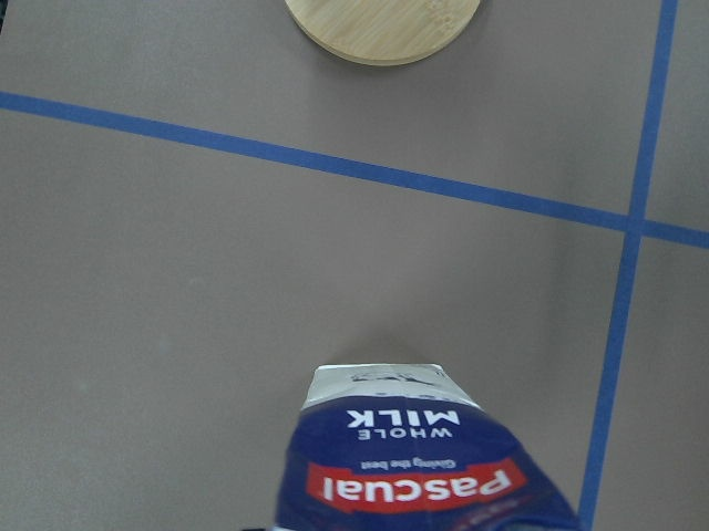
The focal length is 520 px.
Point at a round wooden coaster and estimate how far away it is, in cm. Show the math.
Pixel: (370, 32)
Edge pixels: (306, 32), (460, 32)
Size in pixels = 460 − 306 = 154 px
True size ≈ 9.0 cm
Distance from the camera = focal length × true size ÷ size in pixels = 520 × 9.0 ÷ 154 = 30.4 cm
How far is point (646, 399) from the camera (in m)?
0.307
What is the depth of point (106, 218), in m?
0.303
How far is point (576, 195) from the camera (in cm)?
31.1
